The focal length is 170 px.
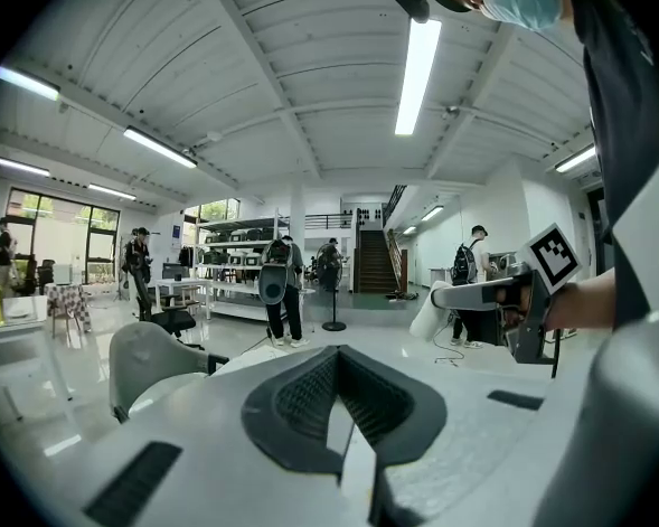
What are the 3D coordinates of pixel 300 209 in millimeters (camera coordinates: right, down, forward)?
(-567, -1044, 3176)

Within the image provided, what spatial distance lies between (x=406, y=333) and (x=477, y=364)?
3.831 ft

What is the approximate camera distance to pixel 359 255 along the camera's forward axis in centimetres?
483.7

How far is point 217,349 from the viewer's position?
175.3cm

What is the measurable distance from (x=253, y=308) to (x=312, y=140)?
325.2cm

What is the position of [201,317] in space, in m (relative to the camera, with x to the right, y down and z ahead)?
(-2.481, 1.045, 2.777)

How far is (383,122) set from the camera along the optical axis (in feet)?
5.894

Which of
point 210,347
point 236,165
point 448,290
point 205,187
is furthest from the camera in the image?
point 205,187

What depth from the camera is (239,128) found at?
72.94 inches

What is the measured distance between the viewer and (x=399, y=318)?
3.027 meters

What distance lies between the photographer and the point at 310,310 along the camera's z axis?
10.723 feet

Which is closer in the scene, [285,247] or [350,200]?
[285,247]

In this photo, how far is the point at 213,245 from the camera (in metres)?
2.999

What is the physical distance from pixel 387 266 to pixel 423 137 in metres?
3.418

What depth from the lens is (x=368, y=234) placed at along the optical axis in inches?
195.20

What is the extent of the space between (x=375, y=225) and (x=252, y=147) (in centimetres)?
381.8

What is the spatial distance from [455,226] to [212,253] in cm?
577.4

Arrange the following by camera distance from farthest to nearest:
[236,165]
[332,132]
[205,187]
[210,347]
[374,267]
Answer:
[374,267] > [205,187] > [236,165] > [332,132] > [210,347]

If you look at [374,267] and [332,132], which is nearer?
[332,132]

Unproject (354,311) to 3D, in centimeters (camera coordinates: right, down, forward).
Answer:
(47.8, 94.2, 320.8)

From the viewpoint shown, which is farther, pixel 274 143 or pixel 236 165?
pixel 236 165

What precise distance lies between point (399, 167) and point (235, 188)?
3549mm

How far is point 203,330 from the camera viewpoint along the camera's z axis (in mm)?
2222
